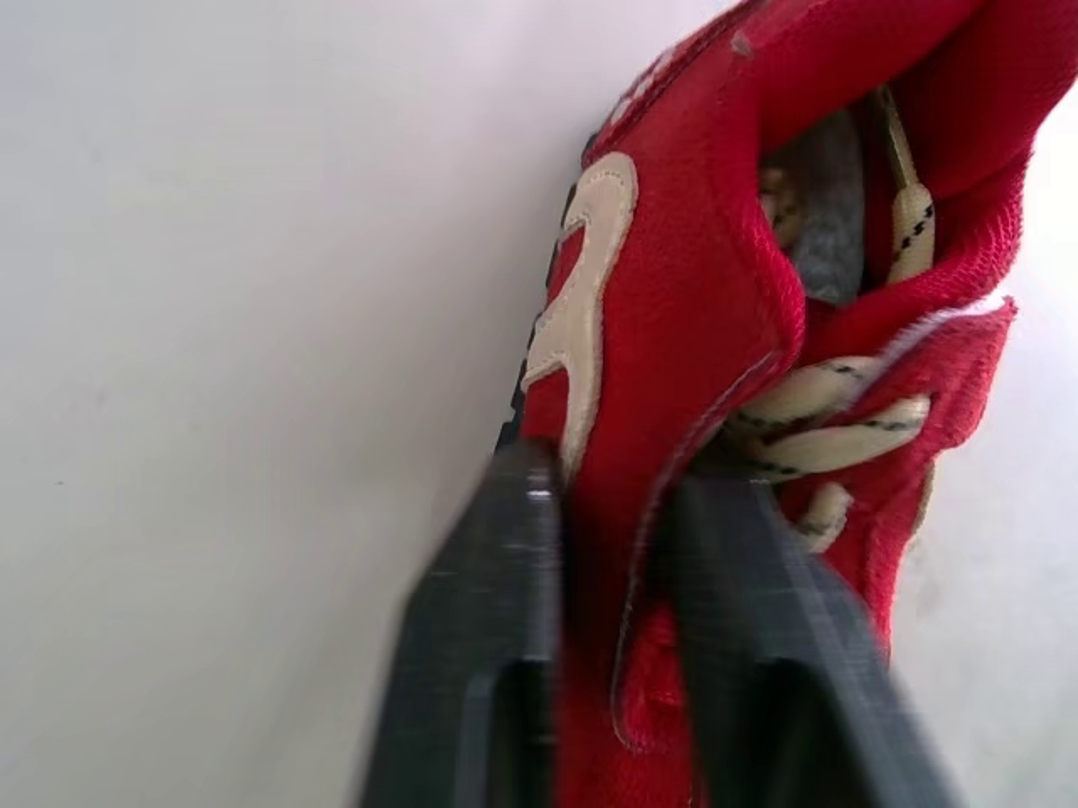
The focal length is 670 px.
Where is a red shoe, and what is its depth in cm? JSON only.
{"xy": [676, 327], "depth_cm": 7.6}
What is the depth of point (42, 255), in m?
0.087
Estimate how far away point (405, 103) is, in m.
0.104
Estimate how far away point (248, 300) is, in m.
0.097
